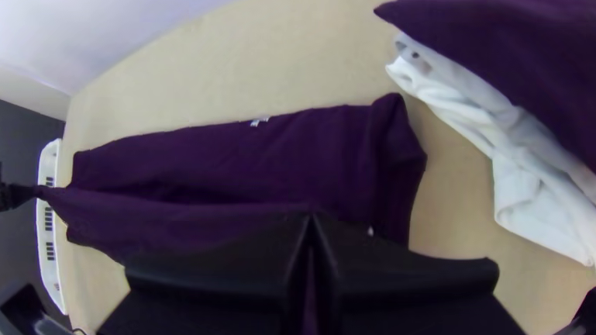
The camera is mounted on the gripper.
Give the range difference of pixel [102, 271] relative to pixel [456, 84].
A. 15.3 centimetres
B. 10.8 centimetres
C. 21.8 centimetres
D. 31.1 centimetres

C

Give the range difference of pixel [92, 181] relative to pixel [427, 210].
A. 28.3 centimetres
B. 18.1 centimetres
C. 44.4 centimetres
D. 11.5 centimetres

B

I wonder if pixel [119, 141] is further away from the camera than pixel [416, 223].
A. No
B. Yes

B

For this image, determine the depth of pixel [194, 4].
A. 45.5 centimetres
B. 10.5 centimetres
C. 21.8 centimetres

A

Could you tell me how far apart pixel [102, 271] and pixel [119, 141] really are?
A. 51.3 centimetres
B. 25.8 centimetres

B

